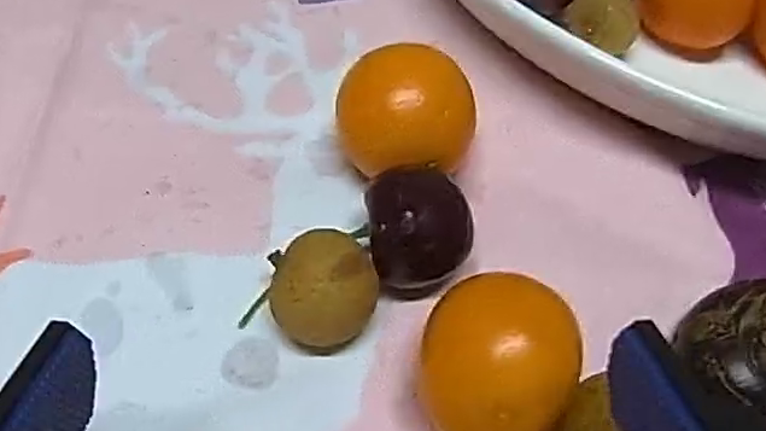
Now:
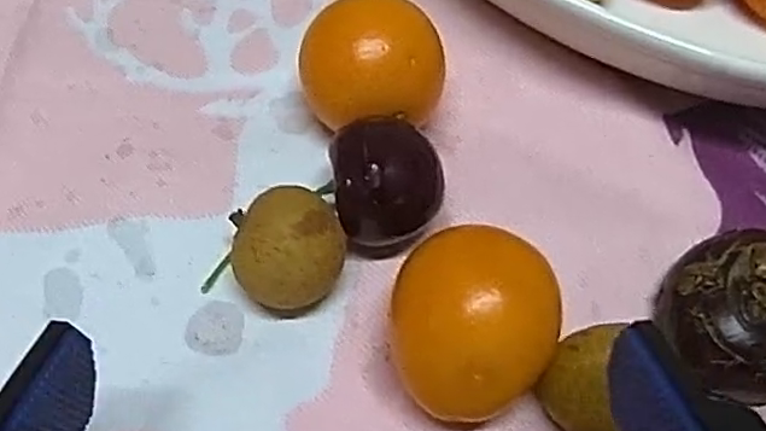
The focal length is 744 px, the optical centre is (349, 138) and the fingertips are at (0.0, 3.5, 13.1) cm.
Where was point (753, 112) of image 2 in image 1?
out of view
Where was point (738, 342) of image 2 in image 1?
[747, 387]
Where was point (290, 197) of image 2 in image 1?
[326, 240]
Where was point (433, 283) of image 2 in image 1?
[461, 325]
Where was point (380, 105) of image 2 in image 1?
[414, 154]
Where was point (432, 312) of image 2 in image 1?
[459, 353]
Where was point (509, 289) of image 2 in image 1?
[533, 333]
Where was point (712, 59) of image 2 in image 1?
[729, 114]
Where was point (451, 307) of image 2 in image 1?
[478, 349]
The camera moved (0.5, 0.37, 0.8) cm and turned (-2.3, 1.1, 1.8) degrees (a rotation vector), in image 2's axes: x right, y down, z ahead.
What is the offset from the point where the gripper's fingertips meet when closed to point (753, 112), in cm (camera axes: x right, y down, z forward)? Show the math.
Same point in image 1: out of view, so can't triangulate
Depth ≈ 20.8 cm
Right of the camera ≈ 12.6 cm
Down from the camera ≈ -0.8 cm
From the fingertips = (right, down, depth) - fingertips = (12.6, -0.8, 20.8) - (0.0, 3.5, 13.1) = (12.6, -4.3, 7.7) cm
Between the fingers? no
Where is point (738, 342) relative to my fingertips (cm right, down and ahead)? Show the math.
Same point in image 1: (747, 387)
Lens distortion: too large to triangulate
Depth ≈ 14.1 cm
Right of the camera ≈ 8.4 cm
Down from the camera ≈ 4.4 cm
From the fingertips = (right, down, depth) - fingertips = (8.4, 4.4, 14.1) - (0.0, 3.5, 13.1) = (8.4, 0.9, 1.0) cm
Between the fingers? no
